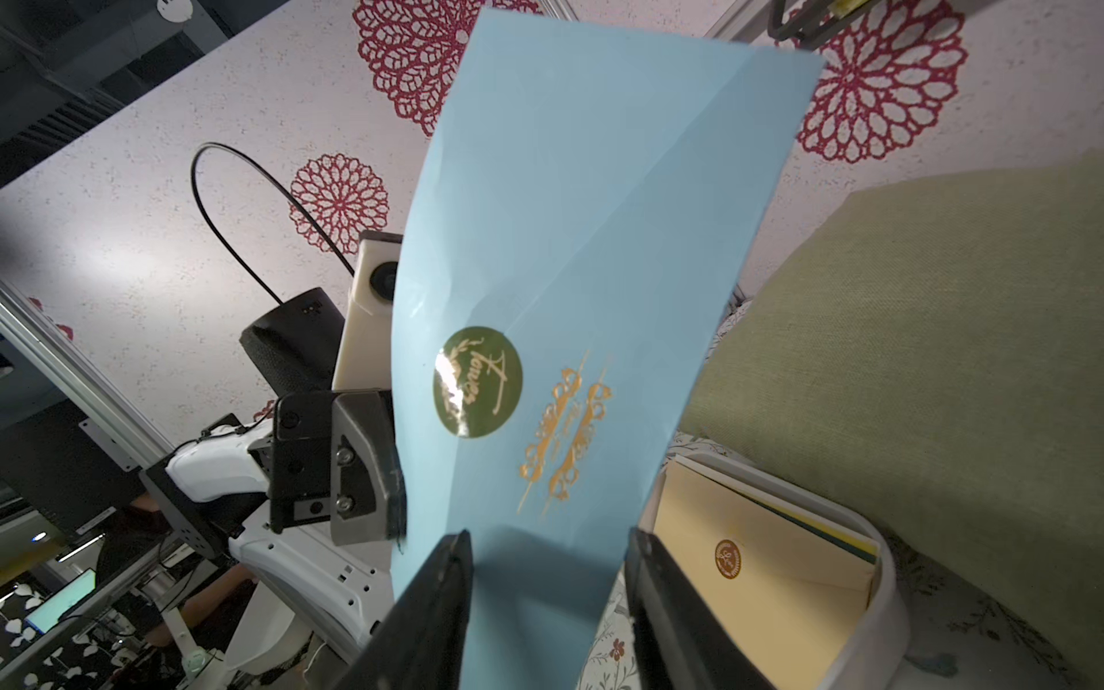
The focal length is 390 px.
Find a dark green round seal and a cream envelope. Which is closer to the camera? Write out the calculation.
Dark green round seal: pixel (478, 383), depth ≈ 10.8 cm
Cream envelope: pixel (759, 573), depth ≈ 32.0 cm
Compare the depths: 10.8 < 32.0
Closer to the camera: dark green round seal
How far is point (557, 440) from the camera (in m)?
0.096
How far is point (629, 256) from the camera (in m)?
0.092
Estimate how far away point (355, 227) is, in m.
0.726
